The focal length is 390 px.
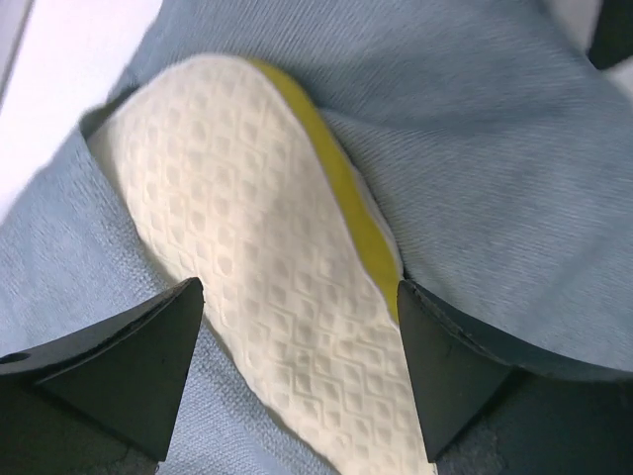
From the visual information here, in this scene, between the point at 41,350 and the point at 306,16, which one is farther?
the point at 306,16

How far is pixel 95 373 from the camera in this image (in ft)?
0.253

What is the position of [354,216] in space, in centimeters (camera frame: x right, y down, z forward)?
(2.2, -1.4, 21.1)

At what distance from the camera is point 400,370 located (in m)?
0.214

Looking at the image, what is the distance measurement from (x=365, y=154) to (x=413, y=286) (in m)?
0.113

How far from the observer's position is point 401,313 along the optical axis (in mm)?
144

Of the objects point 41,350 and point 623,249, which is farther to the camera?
point 623,249

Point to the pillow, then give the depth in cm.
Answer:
[237, 198], 20.0 cm

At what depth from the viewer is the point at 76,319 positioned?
0.259 meters

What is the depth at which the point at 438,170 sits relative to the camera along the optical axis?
0.218 m

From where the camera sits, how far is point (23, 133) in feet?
1.035

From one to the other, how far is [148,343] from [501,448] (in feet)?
0.276

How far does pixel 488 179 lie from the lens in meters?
0.214

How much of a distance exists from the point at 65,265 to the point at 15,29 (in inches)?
7.56

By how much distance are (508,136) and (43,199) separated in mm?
275

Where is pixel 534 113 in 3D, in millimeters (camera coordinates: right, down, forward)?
(115, -67, 200)

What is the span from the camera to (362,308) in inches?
8.31
